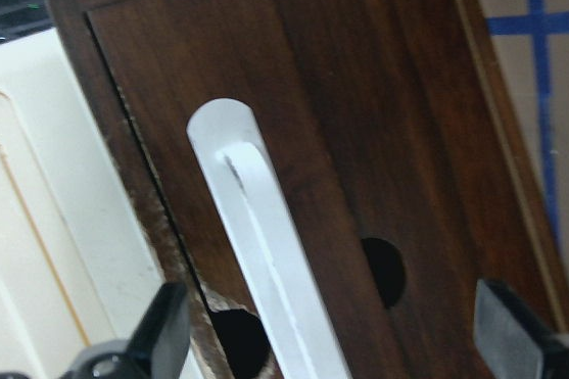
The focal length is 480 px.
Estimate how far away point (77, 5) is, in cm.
19.6
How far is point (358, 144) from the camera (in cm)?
23.9
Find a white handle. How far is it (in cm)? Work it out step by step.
Location: (230, 150)
Edges: (243, 272), (302, 249)
Size in pixels = sqrt((302 - 243)^2 + (272 - 249)^2) = 63 px
Actual size: about 2.8 cm
Distance from the camera = focal length * actual size / size in pixels = 480 * 2.8 / 63 = 21.3 cm
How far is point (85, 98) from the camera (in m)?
0.199
